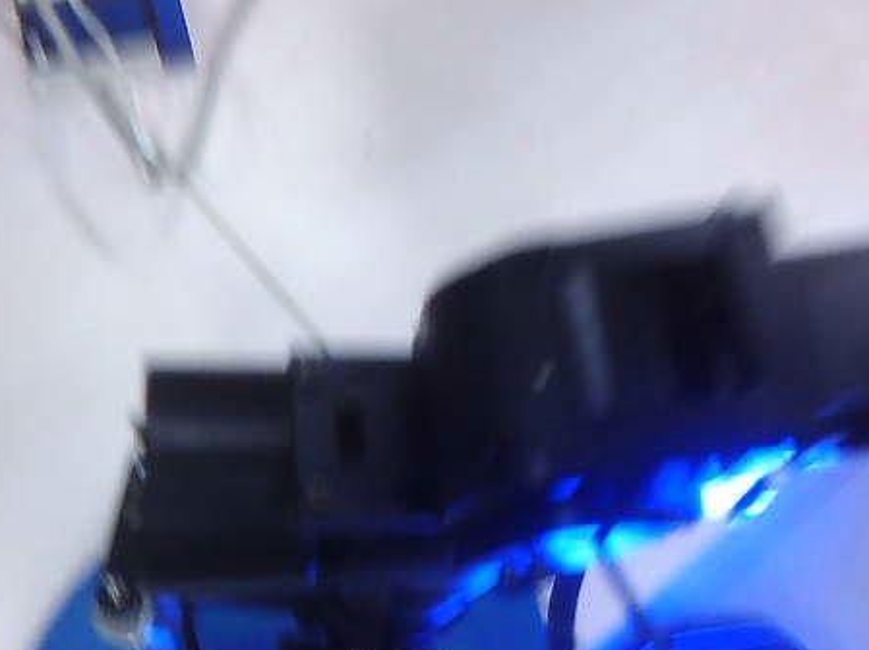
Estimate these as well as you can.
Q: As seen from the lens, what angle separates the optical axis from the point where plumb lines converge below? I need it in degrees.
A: 23 deg
